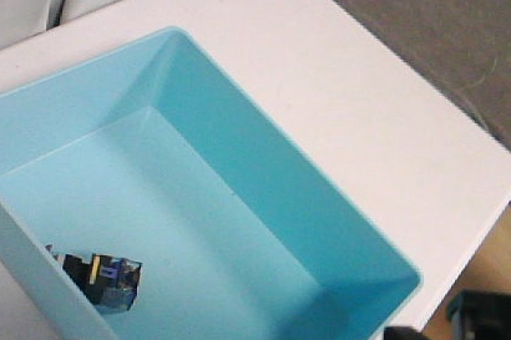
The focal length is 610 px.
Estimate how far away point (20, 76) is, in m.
0.583
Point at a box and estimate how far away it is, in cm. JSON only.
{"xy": [133, 155], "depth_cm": 58.1}
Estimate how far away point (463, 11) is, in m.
1.059
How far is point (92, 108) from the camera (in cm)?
54.5
